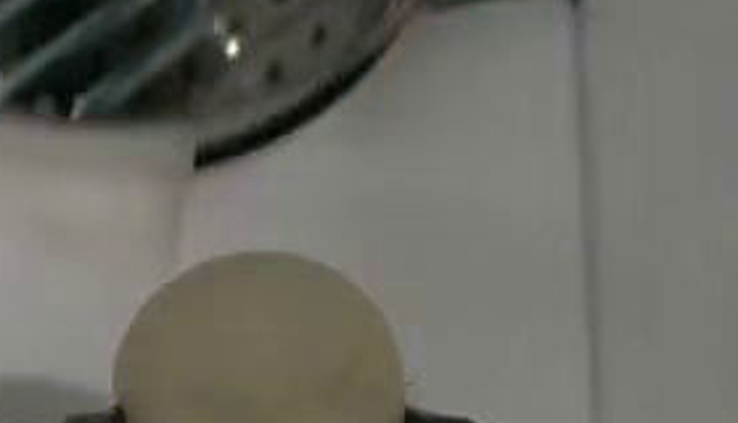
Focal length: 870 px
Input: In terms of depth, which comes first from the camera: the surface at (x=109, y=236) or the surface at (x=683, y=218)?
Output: The surface at (x=109, y=236).
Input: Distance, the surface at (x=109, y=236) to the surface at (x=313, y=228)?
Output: 16.1 centimeters.
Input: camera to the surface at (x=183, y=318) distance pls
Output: 22.1 centimeters.
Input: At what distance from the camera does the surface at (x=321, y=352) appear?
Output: 21.7 centimeters.
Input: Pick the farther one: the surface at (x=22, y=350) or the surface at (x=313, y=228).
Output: The surface at (x=313, y=228).
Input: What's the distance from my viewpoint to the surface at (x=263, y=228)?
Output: 48.8 centimeters.
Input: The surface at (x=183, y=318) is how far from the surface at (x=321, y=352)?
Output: 3.7 centimeters.
